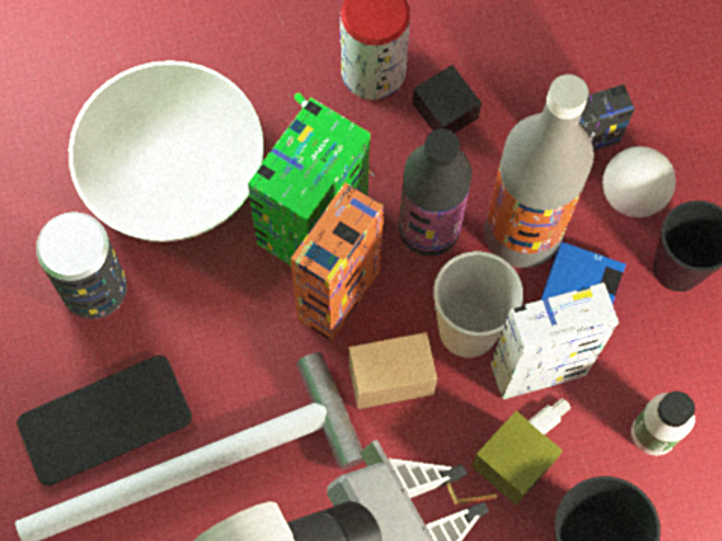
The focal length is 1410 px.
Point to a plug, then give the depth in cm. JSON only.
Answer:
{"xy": [550, 416], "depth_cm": 132.5}

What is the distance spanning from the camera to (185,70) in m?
1.398

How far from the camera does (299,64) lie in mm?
1463

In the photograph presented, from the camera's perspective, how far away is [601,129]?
1.383 m

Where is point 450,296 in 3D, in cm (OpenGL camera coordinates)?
(8.5, -2.5, -133.9)

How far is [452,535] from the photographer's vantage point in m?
1.142

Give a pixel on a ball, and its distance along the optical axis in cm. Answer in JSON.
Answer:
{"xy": [639, 182], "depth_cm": 135.1}

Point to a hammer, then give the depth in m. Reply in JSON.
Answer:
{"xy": [213, 457], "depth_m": 1.297}

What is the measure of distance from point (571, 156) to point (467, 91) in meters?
0.251

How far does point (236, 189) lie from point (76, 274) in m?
0.208

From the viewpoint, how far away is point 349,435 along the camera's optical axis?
130.6 cm

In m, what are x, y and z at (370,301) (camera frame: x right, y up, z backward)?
(0.010, -0.030, -1.377)

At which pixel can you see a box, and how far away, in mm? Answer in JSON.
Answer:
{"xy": [337, 260], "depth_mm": 1207}

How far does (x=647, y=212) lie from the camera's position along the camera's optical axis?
53.87 inches

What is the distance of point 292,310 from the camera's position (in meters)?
1.373

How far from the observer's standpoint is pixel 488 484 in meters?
1.317
